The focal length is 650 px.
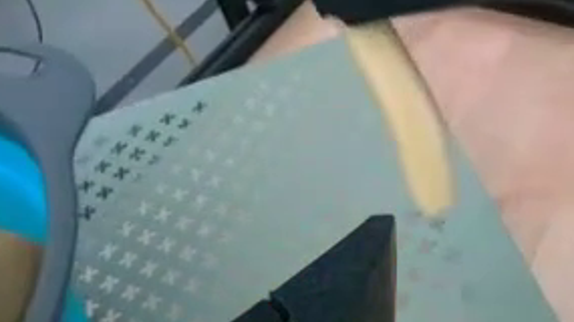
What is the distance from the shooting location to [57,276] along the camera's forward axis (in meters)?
0.178

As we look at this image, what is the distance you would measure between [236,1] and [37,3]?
83.50 inches

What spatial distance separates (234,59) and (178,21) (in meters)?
1.732

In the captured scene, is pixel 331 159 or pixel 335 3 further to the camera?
pixel 331 159

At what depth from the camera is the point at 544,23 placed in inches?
20.33

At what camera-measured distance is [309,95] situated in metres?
0.313

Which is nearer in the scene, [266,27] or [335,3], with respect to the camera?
[335,3]

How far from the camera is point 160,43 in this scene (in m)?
2.192

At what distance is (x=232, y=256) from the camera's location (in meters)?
0.265

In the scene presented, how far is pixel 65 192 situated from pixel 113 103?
6.250 ft

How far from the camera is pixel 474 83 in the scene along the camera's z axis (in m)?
0.495

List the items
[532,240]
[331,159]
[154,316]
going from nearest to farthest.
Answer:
[154,316], [331,159], [532,240]

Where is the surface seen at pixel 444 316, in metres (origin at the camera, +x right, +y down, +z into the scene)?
(0.054, 0.054, 0.222)

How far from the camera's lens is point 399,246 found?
24.5 cm

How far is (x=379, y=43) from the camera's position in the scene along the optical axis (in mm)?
140

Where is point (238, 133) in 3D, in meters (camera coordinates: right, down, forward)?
(-0.020, -0.013, 0.308)

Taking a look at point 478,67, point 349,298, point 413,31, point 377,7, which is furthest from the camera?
point 413,31

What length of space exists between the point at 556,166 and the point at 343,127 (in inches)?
8.11

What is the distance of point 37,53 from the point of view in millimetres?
243

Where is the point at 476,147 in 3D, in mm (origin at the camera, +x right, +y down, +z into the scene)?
(136, -9, 455)

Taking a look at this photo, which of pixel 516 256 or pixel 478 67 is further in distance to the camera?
pixel 478 67

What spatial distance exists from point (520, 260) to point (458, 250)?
0.023 meters
